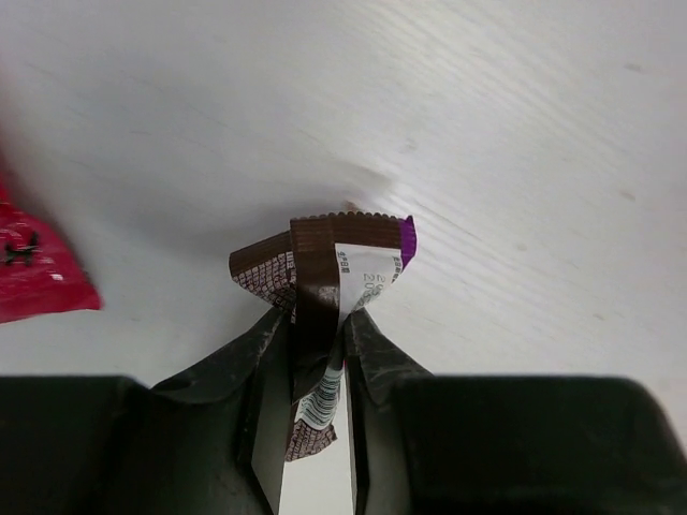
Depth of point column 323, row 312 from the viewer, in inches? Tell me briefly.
Point column 323, row 312 sits about 5.1 inches away.
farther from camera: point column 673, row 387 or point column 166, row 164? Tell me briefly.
Point column 673, row 387 is further away.
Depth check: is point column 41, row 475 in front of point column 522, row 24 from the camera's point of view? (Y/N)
Y.
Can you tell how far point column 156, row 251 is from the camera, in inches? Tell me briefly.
About 6.1 inches.
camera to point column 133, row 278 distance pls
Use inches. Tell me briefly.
Roughly 6.3 inches.
